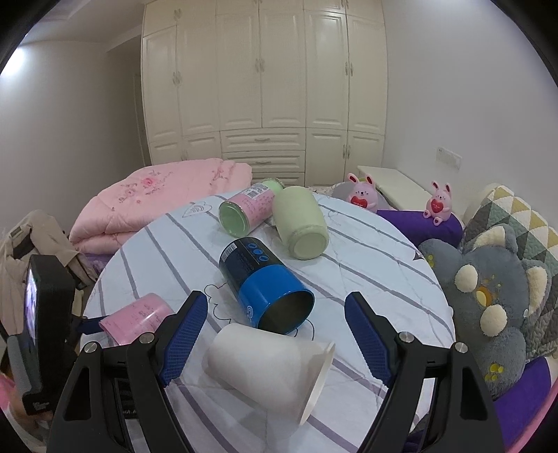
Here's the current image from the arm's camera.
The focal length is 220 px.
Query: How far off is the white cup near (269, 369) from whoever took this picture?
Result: 12.5 cm.
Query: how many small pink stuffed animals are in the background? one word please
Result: two
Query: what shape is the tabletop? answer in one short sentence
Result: the tabletop is rounded, like a circle or oval.
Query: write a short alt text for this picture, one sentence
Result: a gripper reaches over a table with cans and a cup in a bedroom with tall white cabinets.
